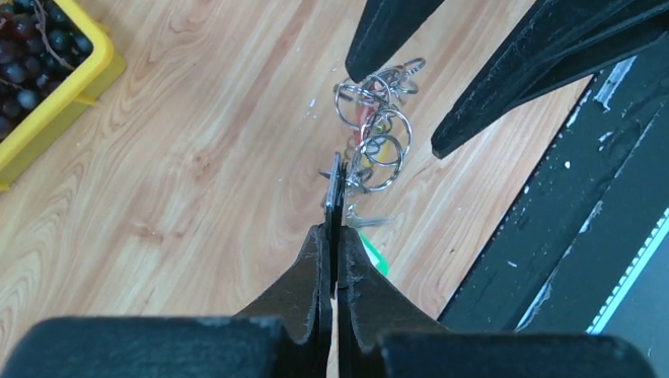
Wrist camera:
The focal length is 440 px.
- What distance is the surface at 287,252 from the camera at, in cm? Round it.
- roughly 43 centimeters
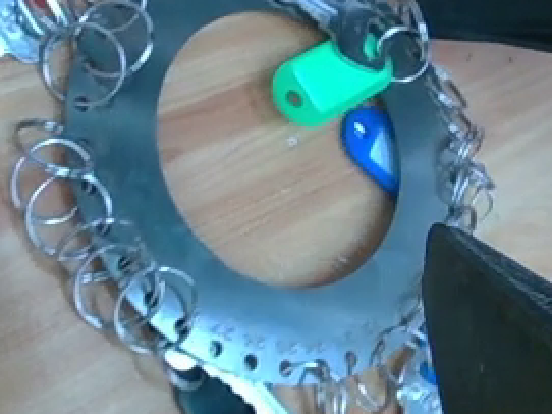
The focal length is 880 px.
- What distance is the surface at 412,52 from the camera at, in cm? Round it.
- roughly 29 centimeters
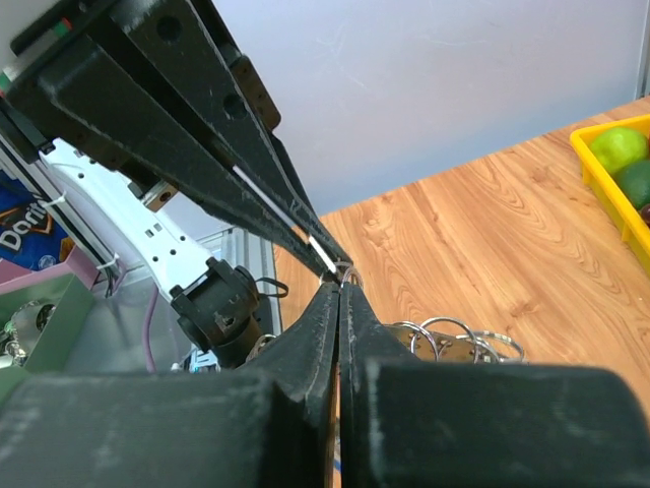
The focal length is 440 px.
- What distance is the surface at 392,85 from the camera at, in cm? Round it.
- roughly 69 centimeters
